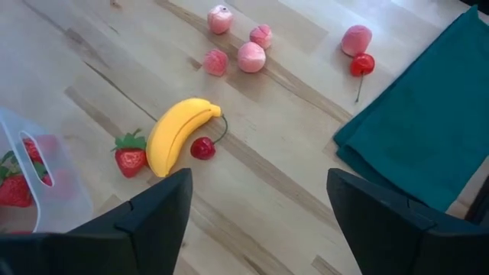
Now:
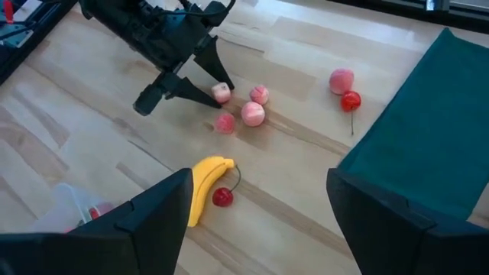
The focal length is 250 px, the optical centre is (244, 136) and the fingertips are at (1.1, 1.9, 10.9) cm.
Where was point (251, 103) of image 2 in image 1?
[253, 44]
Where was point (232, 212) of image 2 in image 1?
[212, 167]
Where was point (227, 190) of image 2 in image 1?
[209, 141]
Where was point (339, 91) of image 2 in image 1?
[351, 51]
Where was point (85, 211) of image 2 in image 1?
[18, 141]
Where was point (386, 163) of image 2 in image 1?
[387, 138]
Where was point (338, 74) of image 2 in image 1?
[356, 31]
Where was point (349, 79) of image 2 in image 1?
[366, 40]
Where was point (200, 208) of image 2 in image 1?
[174, 158]
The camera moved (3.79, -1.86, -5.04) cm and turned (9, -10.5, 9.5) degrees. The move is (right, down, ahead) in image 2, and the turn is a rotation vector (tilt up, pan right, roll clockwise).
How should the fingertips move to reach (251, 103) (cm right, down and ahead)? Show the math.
In image 1: (253, 44)
Lens distortion: small
Corrected for the turn = (253, 44) rotated by (-9, 10.5, -9.5) degrees = (286, 81)
Parallax in x = 286 - 251 = 35 px
Pixels from centre = 286 - 244 = 42 px
Depth = (focal length · move right - pixels from centre · move ahead) / parallax = (250 · 3.79 - 42 · (-5.04)) / 35 = (947.5 - (-211.68)) / 35 = 1159.18 / 35 = 33.1 cm
Right of the camera = (x - centre x) · depth / focal length = (251 - 244) · 33.1 / 250 = 0.9 cm
Down from the camera = (y - centre y) · depth / focal length = (103 - 136) · 33.1 / 250 = -4.4 cm
From the fingertips = (right, down, depth) - fingertips = (0.9, -4.4, 33.1) - (1.1, 1.9, 10.9) = (-0.2, -6.3, 22.2) cm
Between the fingers? no
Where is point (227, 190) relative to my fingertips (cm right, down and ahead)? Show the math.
In image 1: (209, 141)
Lens distortion: small
Corrected for the turn = (209, 141) rotated by (-9, 10.5, -9.5) degrees = (259, 182)
Parallax in x = 259 - 227 = 32 px
Pixels from centre = 259 - 244 = 15 px
Depth = (focal length · move right - pixels from centre · move ahead) / parallax = (250 · 3.79 - 15 · (-5.04)) / 32 = (947.5 - (-75.6)) / 32 = 1023.1 / 32 = 32.0 cm
Right of the camera = (x - centre x) · depth / focal length = (227 - 244) · 32.0 / 250 = -2.2 cm
Down from the camera = (y - centre y) · depth / focal length = (190 - 136) · 32.0 / 250 = 6.9 cm
From the fingertips = (right, down, depth) - fingertips = (-2.2, 6.9, 32.0) - (1.1, 1.9, 10.9) = (-3.3, 5.0, 21.1) cm
Between the fingers? no
